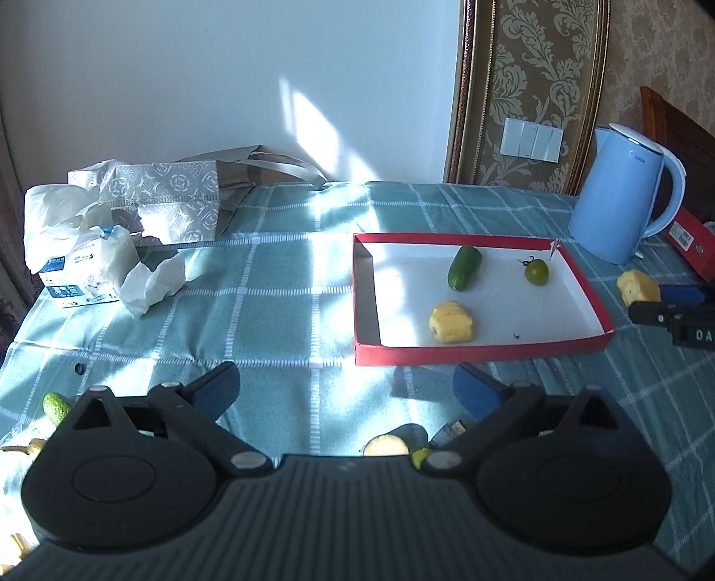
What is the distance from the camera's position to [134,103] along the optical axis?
594 mm

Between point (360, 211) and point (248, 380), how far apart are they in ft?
1.104

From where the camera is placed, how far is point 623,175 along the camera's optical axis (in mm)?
384

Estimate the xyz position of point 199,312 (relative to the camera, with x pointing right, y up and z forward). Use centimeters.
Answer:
(-17.2, -3.4, 36.5)

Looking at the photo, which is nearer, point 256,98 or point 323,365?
point 323,365

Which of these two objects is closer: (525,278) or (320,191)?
(525,278)

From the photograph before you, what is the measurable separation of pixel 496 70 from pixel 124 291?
2.469ft

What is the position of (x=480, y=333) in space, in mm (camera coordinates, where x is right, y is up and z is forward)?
(148, -55, 346)

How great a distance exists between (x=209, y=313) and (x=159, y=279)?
72mm

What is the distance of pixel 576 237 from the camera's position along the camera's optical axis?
501 mm

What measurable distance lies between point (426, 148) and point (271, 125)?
369mm

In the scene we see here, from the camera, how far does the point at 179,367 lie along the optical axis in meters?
0.305

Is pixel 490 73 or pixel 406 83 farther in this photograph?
pixel 406 83

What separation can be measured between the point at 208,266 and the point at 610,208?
644 mm

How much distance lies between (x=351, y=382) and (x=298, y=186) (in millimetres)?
434

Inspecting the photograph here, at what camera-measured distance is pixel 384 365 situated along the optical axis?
311 mm

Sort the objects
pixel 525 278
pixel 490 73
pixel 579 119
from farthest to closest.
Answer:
1. pixel 579 119
2. pixel 490 73
3. pixel 525 278

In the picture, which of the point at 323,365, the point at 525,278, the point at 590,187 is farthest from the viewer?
the point at 590,187

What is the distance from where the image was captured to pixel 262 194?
23.08 inches

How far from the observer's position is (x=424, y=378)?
1.002ft

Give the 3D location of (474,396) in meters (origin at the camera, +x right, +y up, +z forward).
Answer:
(0.046, -0.040, 0.109)

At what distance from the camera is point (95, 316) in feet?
1.150

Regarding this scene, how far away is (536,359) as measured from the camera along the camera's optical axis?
12.47 inches
